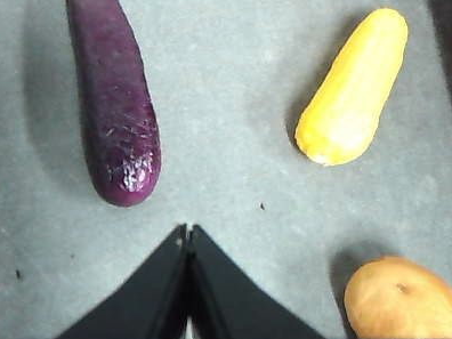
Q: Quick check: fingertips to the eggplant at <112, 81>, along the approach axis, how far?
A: 16.2 cm.
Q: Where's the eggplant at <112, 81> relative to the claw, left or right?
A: Left.
